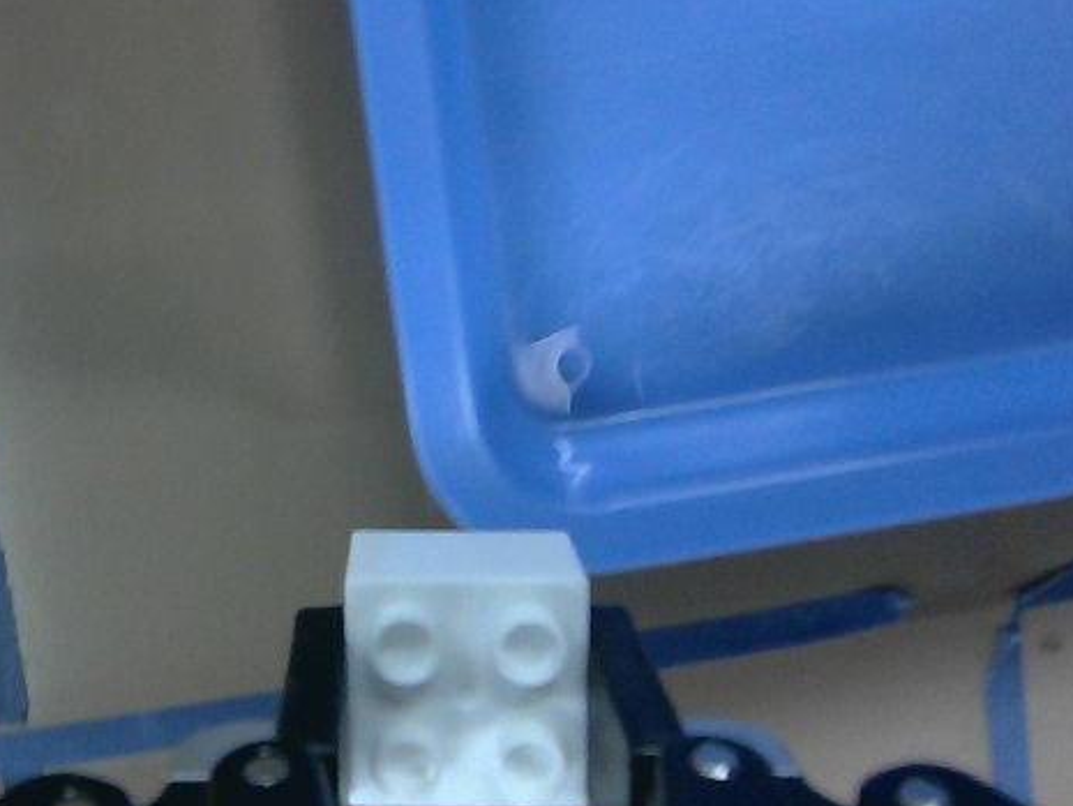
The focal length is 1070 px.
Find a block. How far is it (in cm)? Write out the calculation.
Pixel: (467, 622)
Edge pixels: (348, 668), (585, 671)
Apparent span = √((585 - 348)² + (671 - 668)²) = 237 px
Actual span ≈ 3.2 cm
Distance from the camera = focal length · actual span / apparent span = 1070 · 3.2 / 237 = 14.4 cm
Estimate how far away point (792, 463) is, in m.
0.256
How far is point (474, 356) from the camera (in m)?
0.235
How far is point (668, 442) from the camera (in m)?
0.259
